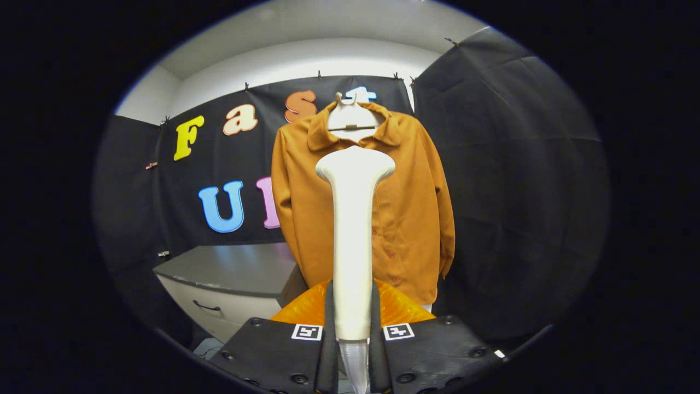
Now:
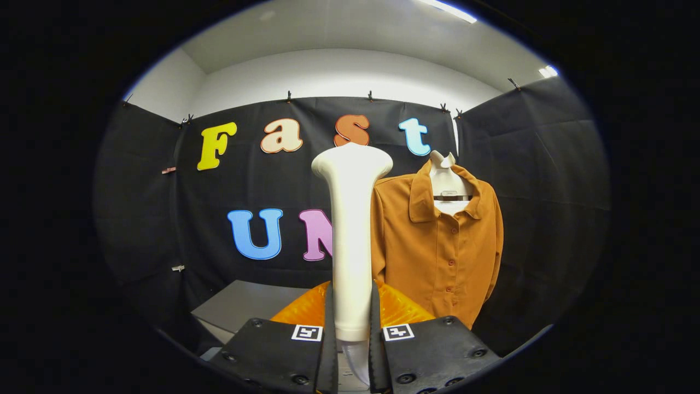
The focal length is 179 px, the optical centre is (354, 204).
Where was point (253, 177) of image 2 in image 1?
[217, 157]
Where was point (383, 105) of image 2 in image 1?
[332, 80]
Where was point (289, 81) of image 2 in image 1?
[248, 75]
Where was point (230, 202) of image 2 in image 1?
[200, 182]
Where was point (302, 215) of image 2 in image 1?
[258, 184]
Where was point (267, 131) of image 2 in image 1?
[228, 118]
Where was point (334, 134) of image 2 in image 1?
[284, 110]
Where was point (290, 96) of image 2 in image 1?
[247, 86]
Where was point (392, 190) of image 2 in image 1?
[295, 127]
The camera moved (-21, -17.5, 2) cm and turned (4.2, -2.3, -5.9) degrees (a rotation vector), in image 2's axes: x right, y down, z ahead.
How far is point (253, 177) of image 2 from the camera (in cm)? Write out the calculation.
Match in image 1: (217, 157)
Lens distortion: too large to triangulate
Depth by eye ~ 85.0 cm
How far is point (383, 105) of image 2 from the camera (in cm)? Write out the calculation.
Match in image 1: (332, 80)
Lens distortion: too large to triangulate
Depth by eye ~ 99.6 cm
